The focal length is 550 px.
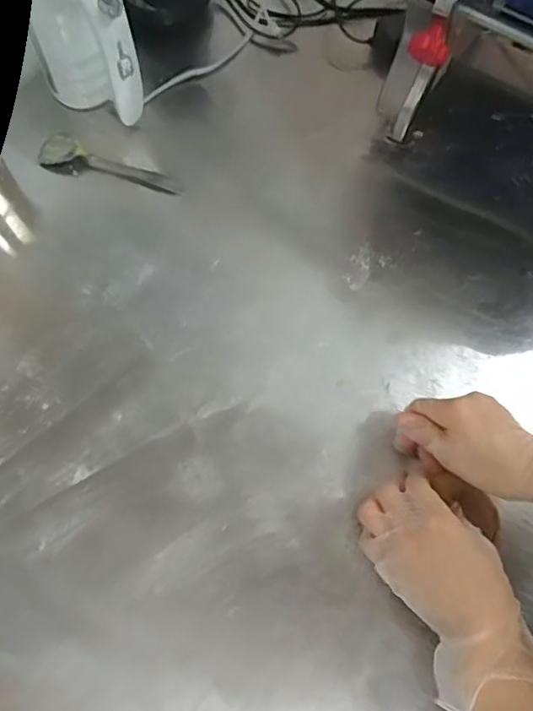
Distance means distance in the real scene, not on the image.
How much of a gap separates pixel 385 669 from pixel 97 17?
601mm

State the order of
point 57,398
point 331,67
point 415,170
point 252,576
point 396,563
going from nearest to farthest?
point 396,563 → point 252,576 → point 57,398 → point 415,170 → point 331,67

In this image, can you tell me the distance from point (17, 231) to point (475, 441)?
0.518 metres

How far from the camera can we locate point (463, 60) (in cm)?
72.2

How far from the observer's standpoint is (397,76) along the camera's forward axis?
548 mm

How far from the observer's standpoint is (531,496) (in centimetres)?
39.9

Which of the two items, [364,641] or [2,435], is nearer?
[364,641]

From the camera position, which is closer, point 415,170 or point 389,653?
point 389,653

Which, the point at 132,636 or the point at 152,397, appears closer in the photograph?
the point at 132,636

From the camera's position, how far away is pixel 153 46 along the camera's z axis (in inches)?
26.63

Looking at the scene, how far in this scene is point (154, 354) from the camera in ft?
1.714

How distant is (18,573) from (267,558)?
20.3 cm

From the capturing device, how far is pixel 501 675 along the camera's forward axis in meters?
0.334

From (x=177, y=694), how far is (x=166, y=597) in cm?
7.0

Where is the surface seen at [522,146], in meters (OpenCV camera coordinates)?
(0.291, -0.237, 0.623)

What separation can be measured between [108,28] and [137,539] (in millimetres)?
451

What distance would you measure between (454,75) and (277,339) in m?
0.443

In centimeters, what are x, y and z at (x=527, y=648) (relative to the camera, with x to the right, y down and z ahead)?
(16.3, 18.3, 34.2)

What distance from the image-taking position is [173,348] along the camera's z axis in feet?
1.721

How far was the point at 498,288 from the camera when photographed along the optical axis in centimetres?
56.8

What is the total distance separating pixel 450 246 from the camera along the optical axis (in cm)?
57.6

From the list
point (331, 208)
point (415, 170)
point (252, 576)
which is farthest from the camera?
point (331, 208)

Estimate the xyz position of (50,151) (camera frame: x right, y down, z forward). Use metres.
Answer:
(-0.235, -0.221, 0.594)
